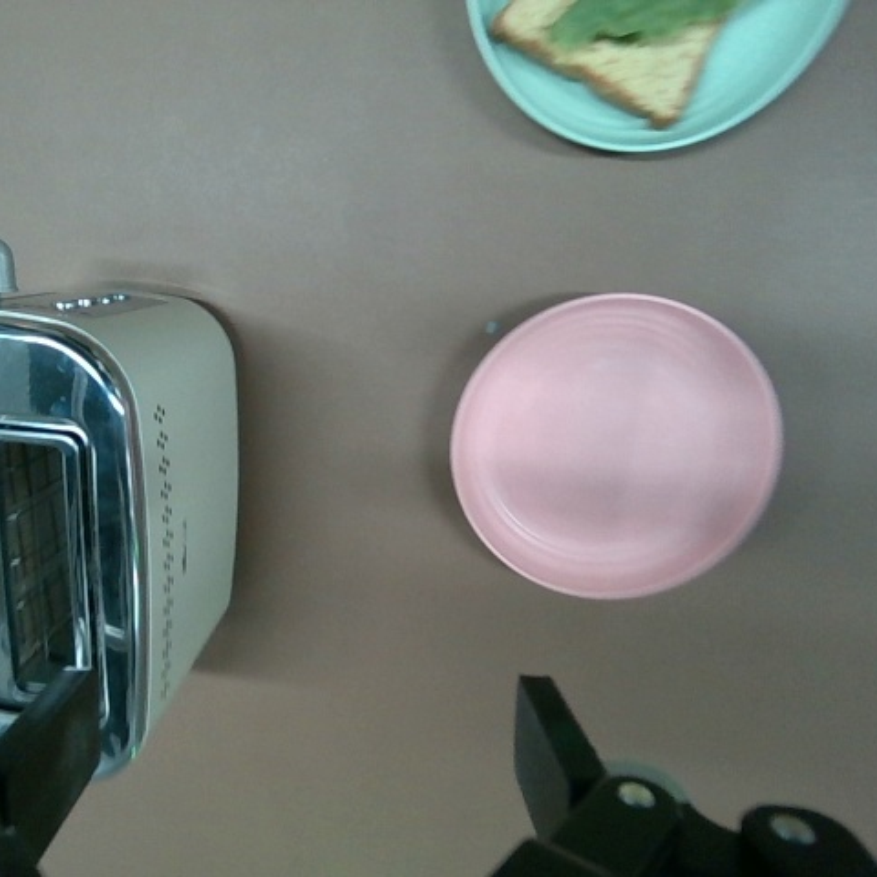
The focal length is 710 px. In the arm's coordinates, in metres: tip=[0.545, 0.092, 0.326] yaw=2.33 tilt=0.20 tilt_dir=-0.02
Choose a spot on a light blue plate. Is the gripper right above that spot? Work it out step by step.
Light blue plate: pixel (771, 37)
Spot straight below the gripper: (404, 428)
Error right in the picture ≈ 0.202 m
Error up in the picture ≈ 0.222 m
Picture right, in the arm's axes = (cos(yaw), sin(yaw)) = (cos(2.33), sin(2.33)) = (-0.688, 0.725)
Picture up, in the arm's axes = (-sin(yaw), cos(yaw)) = (-0.725, -0.688)
Move = error right × picture right + error up × picture up = 0.202 × (-0.688, 0.725) + 0.222 × (-0.725, -0.688) = (-0.300, -0.006) m
Goal = tip + move = (0.545, 0.092) + (-0.300, -0.006) = (0.245, 0.086) m
Distance to move = √((-0.300)² + (-0.006)²) = 0.300 m
Lined up (within 0.02 m)? 0.300 ≥ 0.02, so no
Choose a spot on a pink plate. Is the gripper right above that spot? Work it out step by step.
Pink plate: pixel (616, 428)
Spot straight below the gripper: (404, 428)
Error right in the picture ≈ 0.139 m
Error up in the picture ≈ 0.001 m
Picture right, in the arm's axes = (cos(yaw), sin(yaw)) = (cos(2.33), sin(2.33)) = (-0.688, 0.725)
Picture up, in the arm's axes = (-sin(yaw), cos(yaw)) = (-0.725, -0.688)
Move = error right × picture right + error up × picture up = 0.139 × (-0.688, 0.725) + 0.001 × (-0.725, -0.688) = (-0.096, 0.100) m
Goal = tip + move = (0.545, 0.092) + (-0.096, 0.100) = (0.449, 0.192) m
Distance to move = √((-0.096)² + 0.100²) = 0.139 m
Lined up (within 0.02 m)? 0.139 ≥ 0.02, so no
